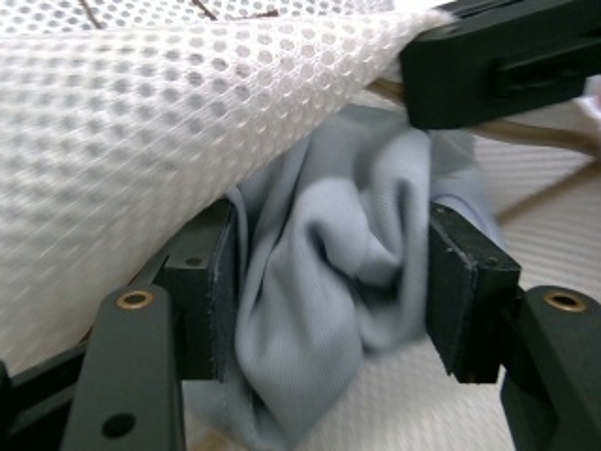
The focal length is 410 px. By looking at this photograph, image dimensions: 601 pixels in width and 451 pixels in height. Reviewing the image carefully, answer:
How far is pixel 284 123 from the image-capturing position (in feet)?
0.31

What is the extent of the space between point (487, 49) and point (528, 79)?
1.2 centimetres

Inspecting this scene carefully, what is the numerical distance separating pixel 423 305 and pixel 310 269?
0.086 ft

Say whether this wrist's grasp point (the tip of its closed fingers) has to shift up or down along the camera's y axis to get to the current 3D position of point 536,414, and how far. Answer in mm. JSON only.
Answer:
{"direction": "down", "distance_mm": 21}

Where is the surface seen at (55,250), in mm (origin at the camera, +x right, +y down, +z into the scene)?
(-58, 6, 93)

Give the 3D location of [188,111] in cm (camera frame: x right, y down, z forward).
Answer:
(-2.4, -2.4, 8.6)

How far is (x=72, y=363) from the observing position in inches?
2.49

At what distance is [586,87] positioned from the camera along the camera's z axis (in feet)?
0.30

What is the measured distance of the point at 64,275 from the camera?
0.09 meters

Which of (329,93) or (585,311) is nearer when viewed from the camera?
(585,311)

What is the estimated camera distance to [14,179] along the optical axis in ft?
0.29

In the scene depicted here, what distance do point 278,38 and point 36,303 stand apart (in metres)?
0.08

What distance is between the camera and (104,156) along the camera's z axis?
8.5 centimetres

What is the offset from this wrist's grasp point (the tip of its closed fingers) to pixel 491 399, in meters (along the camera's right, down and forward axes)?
(0.059, 0.050, 0.023)

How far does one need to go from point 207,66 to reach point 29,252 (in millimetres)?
60

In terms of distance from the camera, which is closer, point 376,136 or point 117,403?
point 117,403

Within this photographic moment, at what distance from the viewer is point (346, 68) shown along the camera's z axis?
9.4 cm

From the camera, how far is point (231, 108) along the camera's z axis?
0.290 ft

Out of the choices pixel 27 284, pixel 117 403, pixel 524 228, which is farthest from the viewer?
pixel 524 228

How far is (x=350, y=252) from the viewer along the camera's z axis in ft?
0.29

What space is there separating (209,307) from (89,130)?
0.05 metres

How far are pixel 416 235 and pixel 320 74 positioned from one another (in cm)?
4.2

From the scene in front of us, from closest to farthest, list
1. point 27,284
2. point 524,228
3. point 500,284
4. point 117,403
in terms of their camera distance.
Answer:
point 117,403, point 500,284, point 27,284, point 524,228

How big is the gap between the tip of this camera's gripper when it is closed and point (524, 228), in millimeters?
110

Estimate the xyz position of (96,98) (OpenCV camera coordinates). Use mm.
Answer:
(-42, -26, 82)

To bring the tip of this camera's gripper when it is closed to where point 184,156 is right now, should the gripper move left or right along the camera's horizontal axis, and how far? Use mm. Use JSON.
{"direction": "left", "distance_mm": 30}
